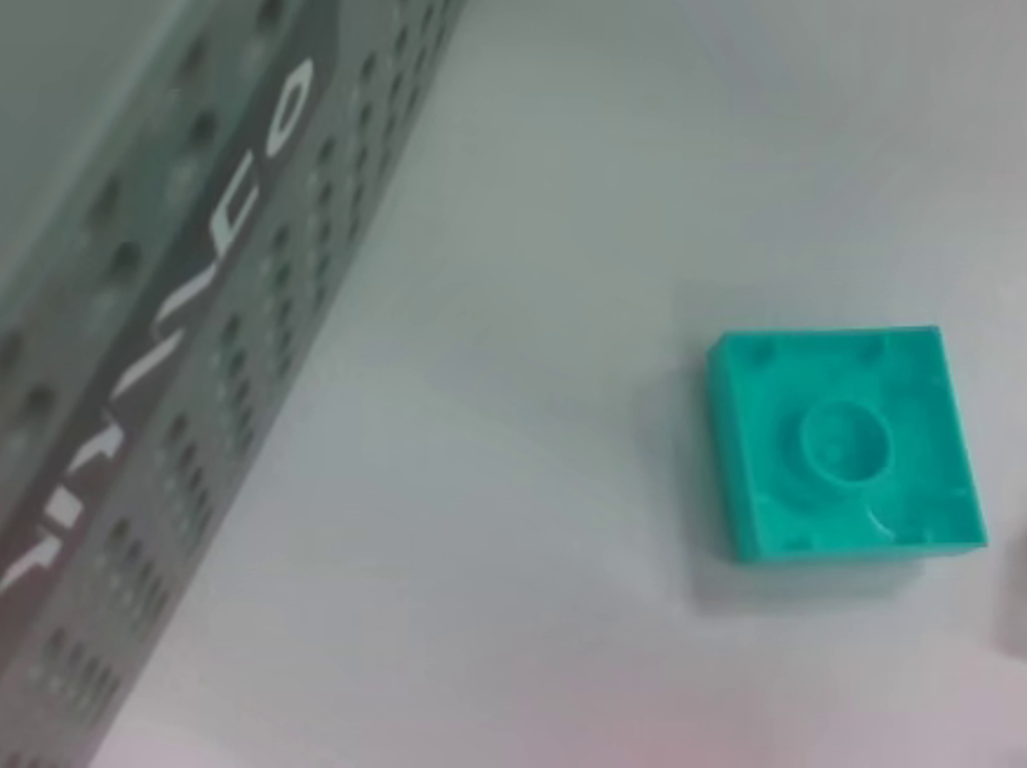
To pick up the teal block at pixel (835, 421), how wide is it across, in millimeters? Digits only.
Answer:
33
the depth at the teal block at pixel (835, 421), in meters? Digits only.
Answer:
0.204
